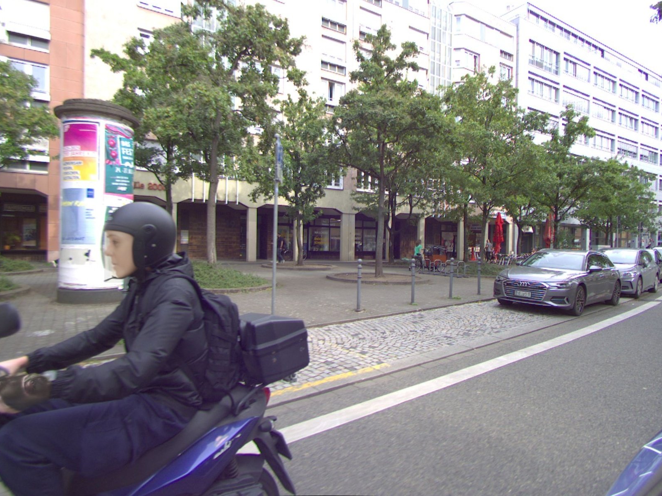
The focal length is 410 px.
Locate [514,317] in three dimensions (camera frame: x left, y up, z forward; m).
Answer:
(-3.87, -1.41, 8.72)

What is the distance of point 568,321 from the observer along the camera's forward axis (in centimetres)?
859

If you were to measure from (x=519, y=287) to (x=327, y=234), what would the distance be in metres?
21.4

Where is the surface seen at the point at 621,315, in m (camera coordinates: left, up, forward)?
(-6.48, -1.46, 9.24)

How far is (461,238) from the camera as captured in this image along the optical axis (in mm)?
34107

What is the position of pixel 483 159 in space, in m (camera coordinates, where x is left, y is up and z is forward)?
(-6.64, 3.70, 17.90)

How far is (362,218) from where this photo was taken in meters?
31.6

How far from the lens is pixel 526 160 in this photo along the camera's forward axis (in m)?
17.3

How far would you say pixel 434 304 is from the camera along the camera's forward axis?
9.58m

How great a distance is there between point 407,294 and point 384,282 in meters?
2.64

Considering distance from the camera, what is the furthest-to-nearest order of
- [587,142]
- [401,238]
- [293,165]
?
[587,142] > [401,238] > [293,165]

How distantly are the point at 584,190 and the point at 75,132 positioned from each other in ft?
78.1

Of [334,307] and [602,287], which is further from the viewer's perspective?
[602,287]

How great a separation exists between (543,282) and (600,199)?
2085cm

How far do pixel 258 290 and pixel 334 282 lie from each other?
3356 mm

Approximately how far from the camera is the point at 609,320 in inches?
339

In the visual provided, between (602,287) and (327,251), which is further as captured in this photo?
(327,251)

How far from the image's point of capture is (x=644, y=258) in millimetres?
13552

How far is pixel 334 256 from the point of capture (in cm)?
3070

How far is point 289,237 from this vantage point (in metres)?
29.0

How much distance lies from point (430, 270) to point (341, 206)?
9.91m

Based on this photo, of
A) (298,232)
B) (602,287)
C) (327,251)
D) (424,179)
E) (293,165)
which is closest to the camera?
(602,287)

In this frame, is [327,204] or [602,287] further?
[327,204]
